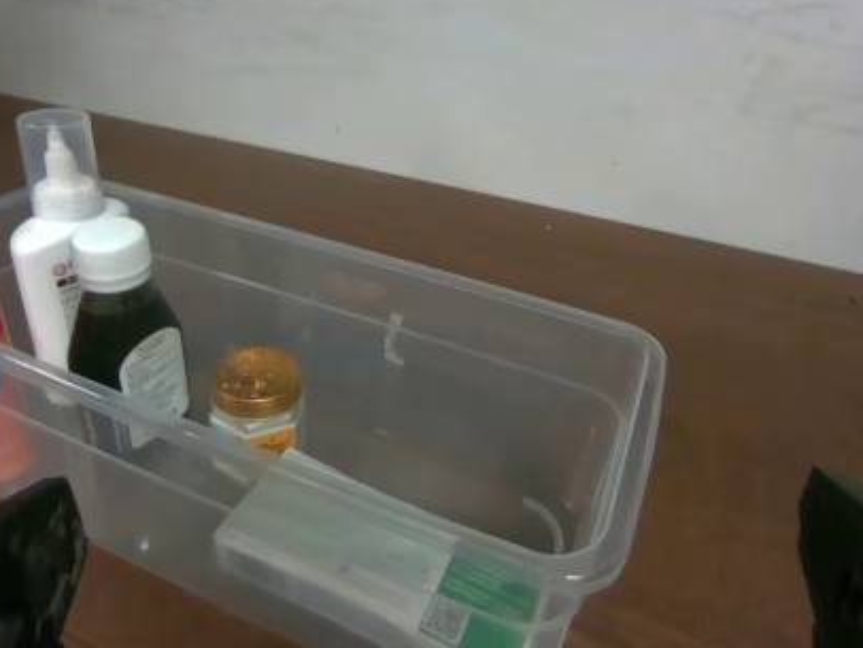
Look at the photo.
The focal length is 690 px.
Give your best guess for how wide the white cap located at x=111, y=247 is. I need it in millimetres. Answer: about 29 mm
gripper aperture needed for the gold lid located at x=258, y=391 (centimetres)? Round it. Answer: about 4 cm
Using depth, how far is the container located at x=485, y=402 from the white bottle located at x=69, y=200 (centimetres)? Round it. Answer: about 21 cm
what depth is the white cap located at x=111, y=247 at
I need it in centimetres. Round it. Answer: about 28 cm
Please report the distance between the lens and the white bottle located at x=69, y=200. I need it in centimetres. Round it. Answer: about 31 cm
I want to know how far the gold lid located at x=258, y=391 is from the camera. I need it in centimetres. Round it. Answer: about 31 cm
